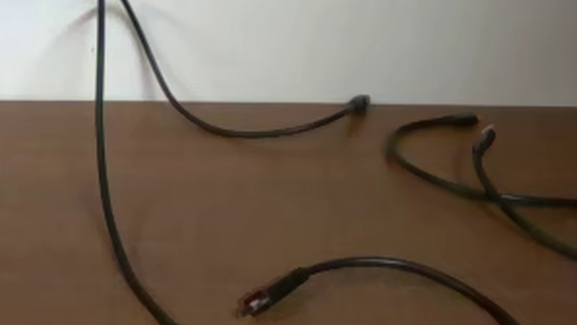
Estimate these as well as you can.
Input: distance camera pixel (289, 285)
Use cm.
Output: 37.8cm.
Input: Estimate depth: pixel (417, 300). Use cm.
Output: 39.0cm.
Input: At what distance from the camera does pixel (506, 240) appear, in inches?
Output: 18.0in.
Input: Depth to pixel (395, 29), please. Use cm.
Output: 62.1cm.
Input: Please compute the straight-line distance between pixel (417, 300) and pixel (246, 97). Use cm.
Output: 30.5cm.
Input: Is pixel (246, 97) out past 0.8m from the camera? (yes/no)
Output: No.
